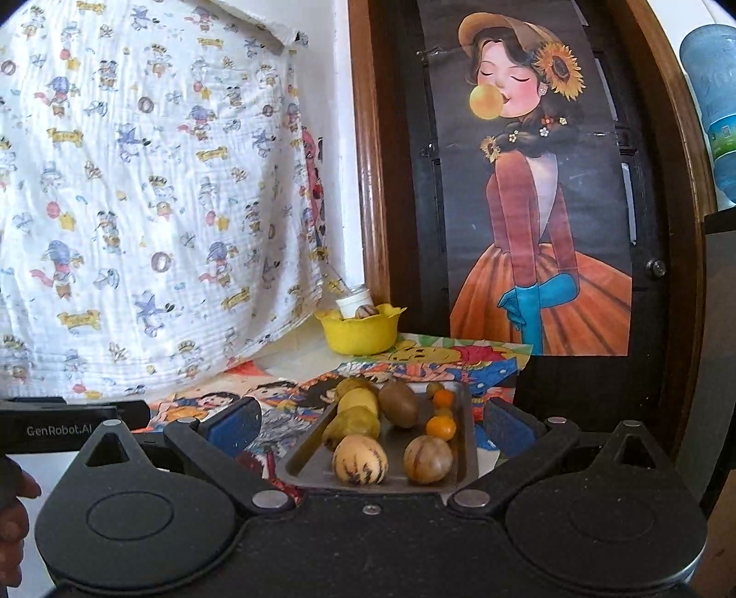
(1) Say how much deeper pixel x=592, y=336 sits than pixel x=294, y=103.
Solution: Around 145 mm.
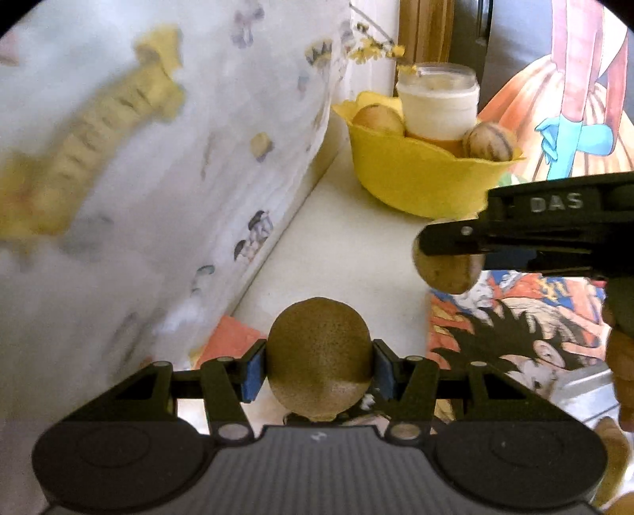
(2) Say how much deeper pixel x=214, y=344 sits than pixel x=205, y=77.
Solution: Around 102 mm.
